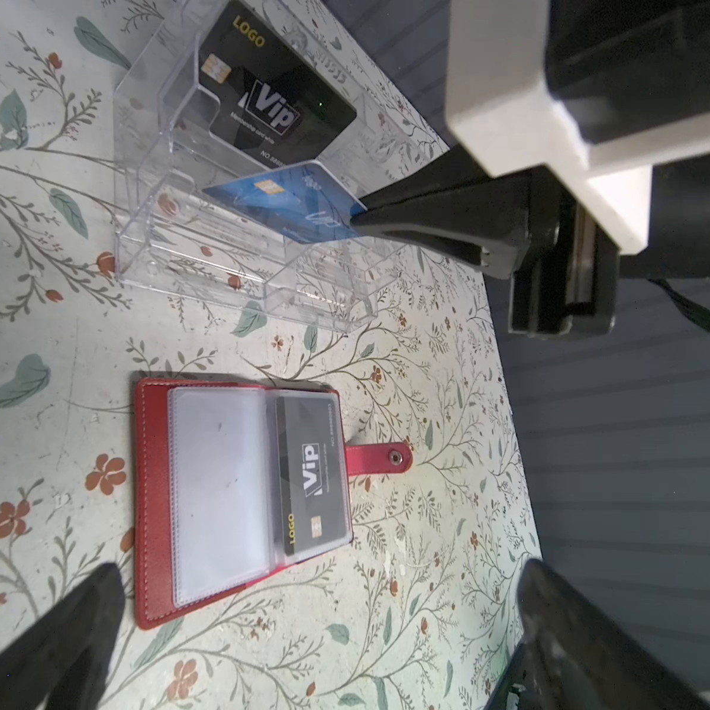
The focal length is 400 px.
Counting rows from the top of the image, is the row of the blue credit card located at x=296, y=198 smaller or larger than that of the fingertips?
smaller
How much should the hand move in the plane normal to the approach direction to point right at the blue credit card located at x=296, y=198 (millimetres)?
left by 10 millimetres, up by 66 millimetres
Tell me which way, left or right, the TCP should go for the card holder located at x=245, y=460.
left
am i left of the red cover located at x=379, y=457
yes
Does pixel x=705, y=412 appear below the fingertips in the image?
no
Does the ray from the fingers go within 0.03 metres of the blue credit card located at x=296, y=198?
no
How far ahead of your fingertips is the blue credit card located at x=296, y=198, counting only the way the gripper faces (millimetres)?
125 millimetres
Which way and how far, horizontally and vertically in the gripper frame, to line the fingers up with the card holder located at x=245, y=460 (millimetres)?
left by 40 millimetres, down by 59 millimetres
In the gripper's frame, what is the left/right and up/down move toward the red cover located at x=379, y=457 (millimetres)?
right by 46 millimetres, down by 112 millimetres
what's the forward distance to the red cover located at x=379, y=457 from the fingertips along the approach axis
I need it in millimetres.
173 millimetres
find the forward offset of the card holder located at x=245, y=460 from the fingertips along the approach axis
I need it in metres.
0.108 metres
